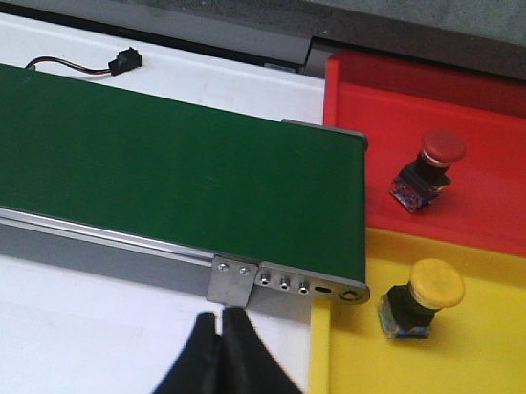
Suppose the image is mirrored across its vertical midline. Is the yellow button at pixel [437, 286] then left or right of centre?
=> Left
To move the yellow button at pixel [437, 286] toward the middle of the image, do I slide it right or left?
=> Left
